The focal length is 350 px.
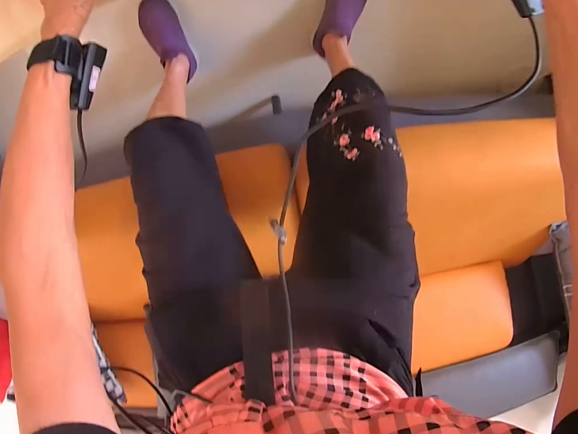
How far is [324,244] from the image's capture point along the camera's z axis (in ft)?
1.546

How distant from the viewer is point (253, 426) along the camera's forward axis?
194 mm

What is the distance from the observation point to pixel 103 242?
1.078m

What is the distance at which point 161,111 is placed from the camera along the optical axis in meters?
0.625

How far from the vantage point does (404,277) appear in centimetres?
46.6

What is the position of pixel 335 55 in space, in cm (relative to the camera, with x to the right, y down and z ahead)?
(10.1, -36.3, 72.0)

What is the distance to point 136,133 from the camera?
1.824 feet

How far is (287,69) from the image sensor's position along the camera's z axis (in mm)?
971

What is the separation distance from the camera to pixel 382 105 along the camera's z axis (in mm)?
599

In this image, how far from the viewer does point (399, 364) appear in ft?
1.341
